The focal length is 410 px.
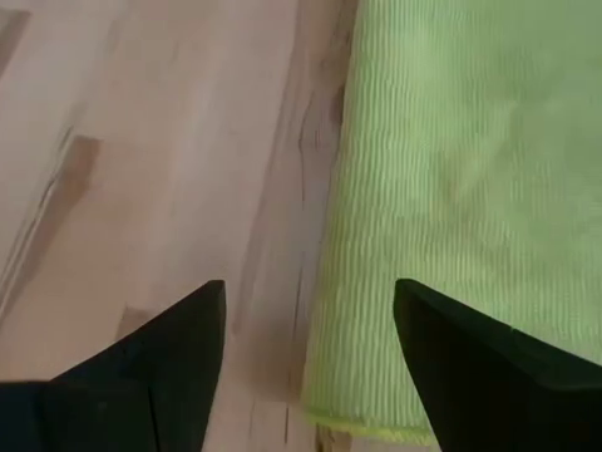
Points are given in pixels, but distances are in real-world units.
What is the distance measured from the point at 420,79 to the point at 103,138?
0.13 meters

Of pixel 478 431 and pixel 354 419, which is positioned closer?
pixel 478 431

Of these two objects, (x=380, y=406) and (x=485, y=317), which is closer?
(x=485, y=317)

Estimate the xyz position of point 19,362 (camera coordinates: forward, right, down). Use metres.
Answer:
(0.133, -0.098, 0.047)

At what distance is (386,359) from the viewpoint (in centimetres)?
13.3

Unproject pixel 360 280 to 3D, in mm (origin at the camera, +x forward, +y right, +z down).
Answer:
(142, 20, 19)

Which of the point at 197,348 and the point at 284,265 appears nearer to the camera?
the point at 197,348

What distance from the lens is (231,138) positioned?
0.16 metres

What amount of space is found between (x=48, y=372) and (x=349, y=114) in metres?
0.15

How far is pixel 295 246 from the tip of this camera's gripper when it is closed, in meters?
0.04

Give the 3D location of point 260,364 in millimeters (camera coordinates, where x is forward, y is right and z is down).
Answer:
(138, -14, 47)

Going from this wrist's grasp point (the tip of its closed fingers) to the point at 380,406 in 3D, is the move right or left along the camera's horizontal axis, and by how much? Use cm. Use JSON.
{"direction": "right", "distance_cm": 2.2}

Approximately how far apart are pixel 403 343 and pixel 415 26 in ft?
0.48

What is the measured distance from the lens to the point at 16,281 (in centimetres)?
14.1

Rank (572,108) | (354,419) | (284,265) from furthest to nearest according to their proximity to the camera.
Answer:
(572,108), (284,265), (354,419)

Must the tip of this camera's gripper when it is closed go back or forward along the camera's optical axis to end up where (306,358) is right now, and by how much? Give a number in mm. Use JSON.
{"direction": "forward", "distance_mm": 30}

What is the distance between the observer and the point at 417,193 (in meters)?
0.16

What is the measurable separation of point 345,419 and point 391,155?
0.321 ft

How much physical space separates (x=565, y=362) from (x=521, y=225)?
104 millimetres

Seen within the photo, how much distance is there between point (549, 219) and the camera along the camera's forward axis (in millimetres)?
159

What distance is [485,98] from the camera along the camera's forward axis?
0.17 metres

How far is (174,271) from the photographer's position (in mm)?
146

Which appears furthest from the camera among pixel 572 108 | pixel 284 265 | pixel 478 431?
pixel 572 108

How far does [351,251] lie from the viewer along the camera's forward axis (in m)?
0.14

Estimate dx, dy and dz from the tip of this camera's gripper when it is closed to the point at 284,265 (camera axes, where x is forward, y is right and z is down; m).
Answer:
(0.039, -0.009, -0.005)

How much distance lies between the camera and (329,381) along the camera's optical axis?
5.19 inches

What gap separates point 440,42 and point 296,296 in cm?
12.8
